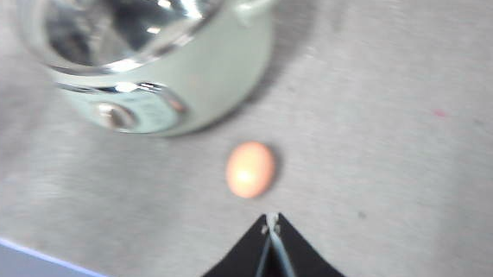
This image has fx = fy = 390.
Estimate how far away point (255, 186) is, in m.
0.38
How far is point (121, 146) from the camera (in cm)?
46.6
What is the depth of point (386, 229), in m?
0.36
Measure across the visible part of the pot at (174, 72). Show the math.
Physical span ~ 25.0 cm
Edges: (22, 39), (273, 39)
Apparent span = 273 - 22 = 251 px
